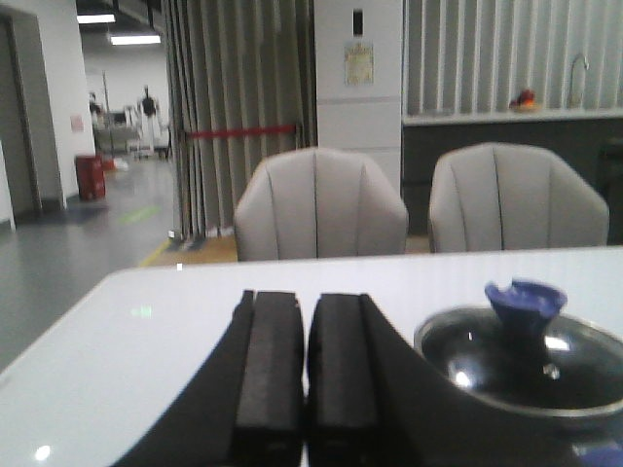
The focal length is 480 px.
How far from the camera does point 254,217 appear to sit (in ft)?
4.12

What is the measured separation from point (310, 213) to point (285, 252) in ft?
0.43

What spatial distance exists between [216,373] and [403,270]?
2.597 ft

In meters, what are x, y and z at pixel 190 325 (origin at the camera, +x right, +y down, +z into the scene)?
(-0.168, 0.157, 0.660)

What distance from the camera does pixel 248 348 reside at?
89 mm

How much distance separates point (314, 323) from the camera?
0.10m

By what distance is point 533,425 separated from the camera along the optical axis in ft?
1.02

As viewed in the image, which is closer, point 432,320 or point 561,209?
point 432,320

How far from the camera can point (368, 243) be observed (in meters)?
1.31

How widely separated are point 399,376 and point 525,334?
33.4 centimetres

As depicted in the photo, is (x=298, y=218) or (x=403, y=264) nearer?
(x=403, y=264)

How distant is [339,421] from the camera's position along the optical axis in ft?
0.25

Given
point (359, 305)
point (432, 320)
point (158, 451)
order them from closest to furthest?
point (158, 451), point (359, 305), point (432, 320)

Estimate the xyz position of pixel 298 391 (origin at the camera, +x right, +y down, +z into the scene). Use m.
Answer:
(-0.002, 0.030, 0.081)

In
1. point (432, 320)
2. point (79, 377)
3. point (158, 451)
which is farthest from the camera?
point (79, 377)

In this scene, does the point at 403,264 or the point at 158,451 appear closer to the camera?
the point at 158,451

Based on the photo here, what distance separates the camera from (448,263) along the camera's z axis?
879mm

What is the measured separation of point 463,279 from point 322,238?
610 millimetres

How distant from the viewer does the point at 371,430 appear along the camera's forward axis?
0.247 feet

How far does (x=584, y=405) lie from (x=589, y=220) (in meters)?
1.09

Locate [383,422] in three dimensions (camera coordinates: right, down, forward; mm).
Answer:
(11, 33, 75)

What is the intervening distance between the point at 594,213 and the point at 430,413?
4.520 feet

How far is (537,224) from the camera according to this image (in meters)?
1.33
